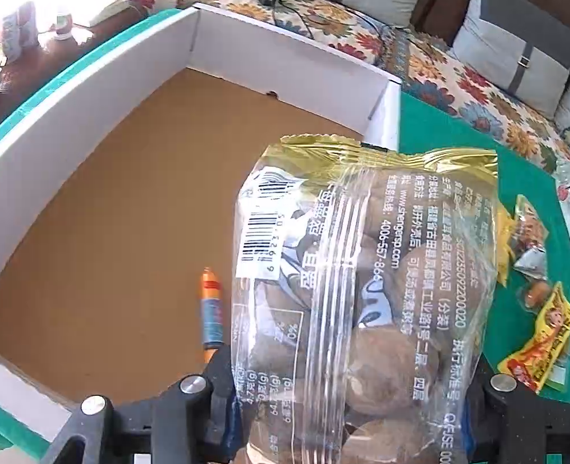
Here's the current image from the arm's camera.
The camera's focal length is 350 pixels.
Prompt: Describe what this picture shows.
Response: A black gripper holds a clear plastic package of round brown items near an open box with white walls and a brown bottom, with more packets lying on a green surface and a floral fabric behind.

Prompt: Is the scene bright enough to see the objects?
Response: Yes, the scene is well lit, with some shiny reflections on the plastic packaging.

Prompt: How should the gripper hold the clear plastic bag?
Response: Hold it firmly but gently, so the plastic doesn't tear and the contents aren't crushed.

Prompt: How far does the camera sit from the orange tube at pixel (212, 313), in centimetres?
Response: Roughly 28.2 centimetres from the viewpoint.

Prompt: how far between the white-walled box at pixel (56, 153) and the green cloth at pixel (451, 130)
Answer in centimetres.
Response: They're about 63.3 centimetres apart.

